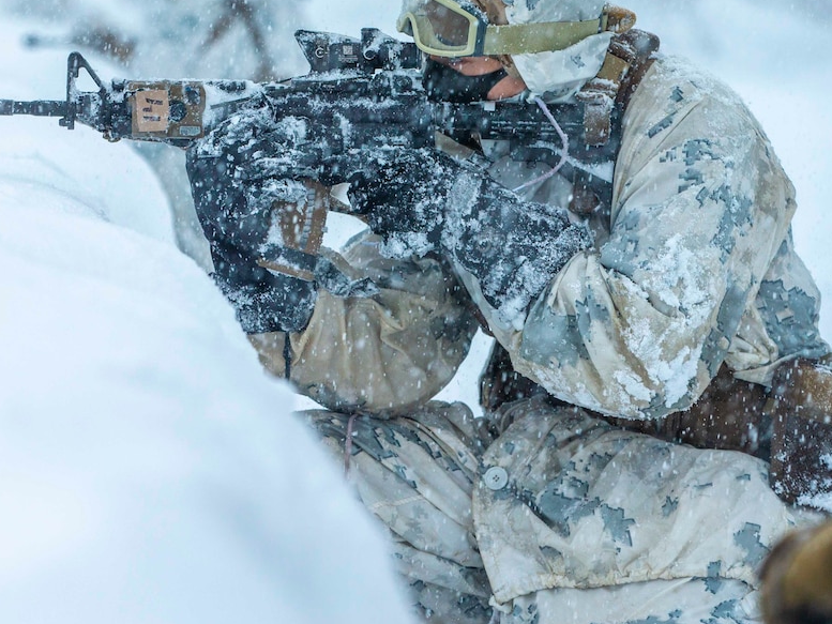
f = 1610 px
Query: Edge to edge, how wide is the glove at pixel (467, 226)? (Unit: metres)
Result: 0.12
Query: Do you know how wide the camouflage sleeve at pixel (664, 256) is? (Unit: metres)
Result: 0.21
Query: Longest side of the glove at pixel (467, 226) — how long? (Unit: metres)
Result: 0.31
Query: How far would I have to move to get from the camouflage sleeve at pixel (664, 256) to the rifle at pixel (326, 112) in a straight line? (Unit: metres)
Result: 0.53
